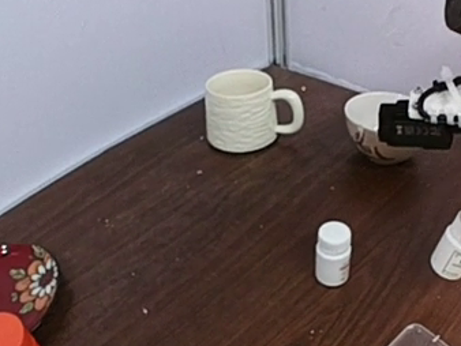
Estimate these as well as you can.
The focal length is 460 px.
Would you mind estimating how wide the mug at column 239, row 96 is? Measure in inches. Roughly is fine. around 5 inches
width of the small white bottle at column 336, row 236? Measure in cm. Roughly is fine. around 3 centimeters
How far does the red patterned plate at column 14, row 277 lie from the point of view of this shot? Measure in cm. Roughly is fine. around 45 centimeters
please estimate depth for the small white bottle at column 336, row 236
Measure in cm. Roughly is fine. around 41 centimeters
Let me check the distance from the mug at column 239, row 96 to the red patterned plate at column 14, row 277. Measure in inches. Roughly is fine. around 14 inches
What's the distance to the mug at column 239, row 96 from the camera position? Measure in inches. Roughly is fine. around 22 inches
